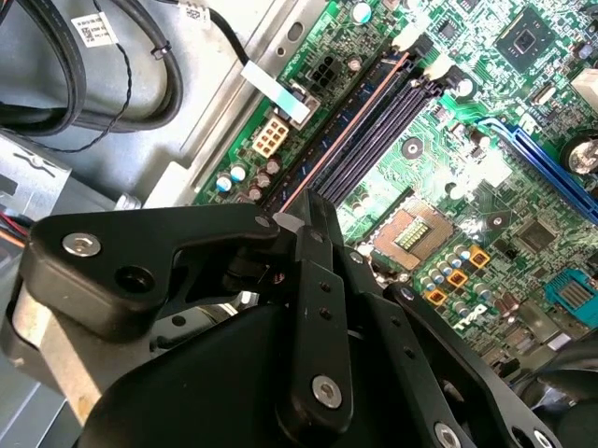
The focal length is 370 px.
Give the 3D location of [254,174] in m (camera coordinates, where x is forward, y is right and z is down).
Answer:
(0.203, -0.024, -0.027)

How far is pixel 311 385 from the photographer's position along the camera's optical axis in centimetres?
6.1

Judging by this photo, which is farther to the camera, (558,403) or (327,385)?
(558,403)

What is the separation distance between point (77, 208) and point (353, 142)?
148 millimetres

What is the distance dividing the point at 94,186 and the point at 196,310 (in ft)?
0.347

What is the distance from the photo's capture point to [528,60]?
0.184 meters

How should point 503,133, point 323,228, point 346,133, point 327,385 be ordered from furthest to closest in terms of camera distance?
point 503,133 > point 346,133 > point 323,228 > point 327,385

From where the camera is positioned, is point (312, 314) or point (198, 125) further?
point (198, 125)

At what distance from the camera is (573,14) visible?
17.6 cm

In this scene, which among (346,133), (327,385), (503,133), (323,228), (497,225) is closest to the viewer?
(327,385)

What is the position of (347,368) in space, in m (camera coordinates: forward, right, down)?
(0.069, 0.009, 0.027)

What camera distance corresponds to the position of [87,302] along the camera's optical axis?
63 millimetres

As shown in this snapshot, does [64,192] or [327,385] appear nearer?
[327,385]

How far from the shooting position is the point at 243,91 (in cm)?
19.5

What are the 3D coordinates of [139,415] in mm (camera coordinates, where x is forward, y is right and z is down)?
(52, -22, 27)

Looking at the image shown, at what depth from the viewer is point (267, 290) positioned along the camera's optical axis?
0.109 meters

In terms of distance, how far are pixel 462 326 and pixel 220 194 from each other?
194 millimetres

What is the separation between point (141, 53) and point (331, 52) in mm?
96

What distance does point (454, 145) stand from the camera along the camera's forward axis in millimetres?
203

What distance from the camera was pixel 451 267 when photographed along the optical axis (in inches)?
9.24

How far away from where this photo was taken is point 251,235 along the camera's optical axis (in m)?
0.103

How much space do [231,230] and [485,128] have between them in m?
0.165

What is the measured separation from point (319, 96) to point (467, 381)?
0.143 m
